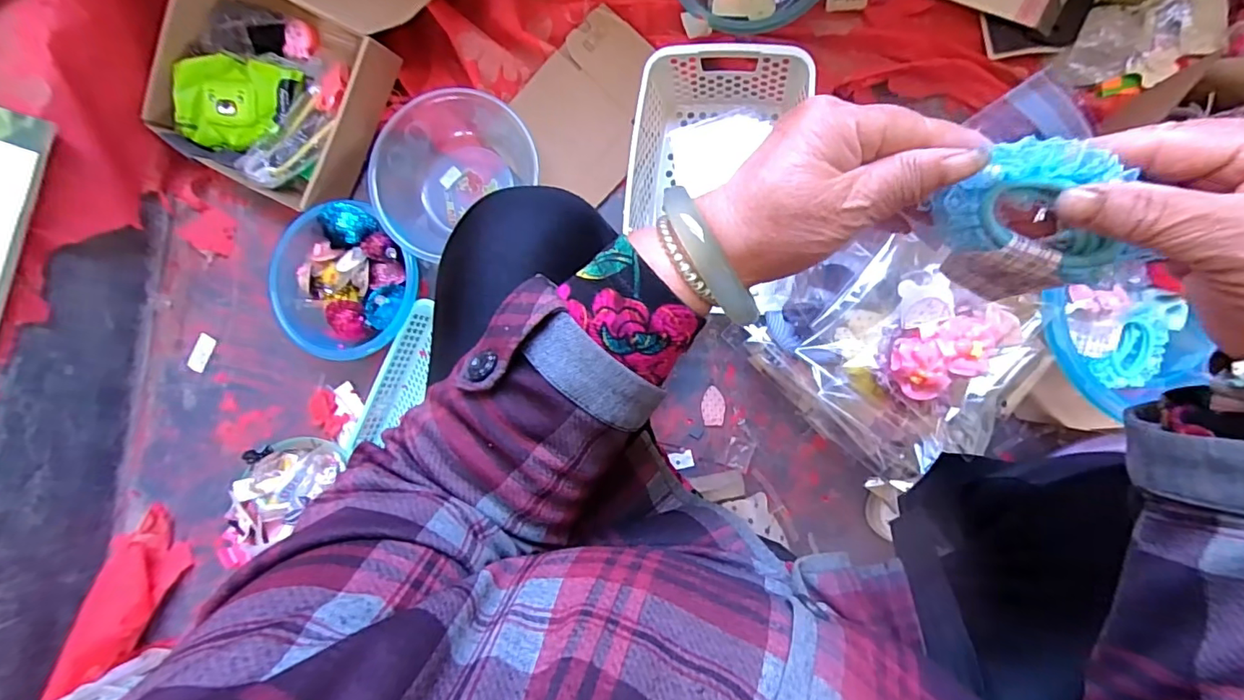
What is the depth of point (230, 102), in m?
0.775
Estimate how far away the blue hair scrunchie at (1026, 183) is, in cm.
22.9
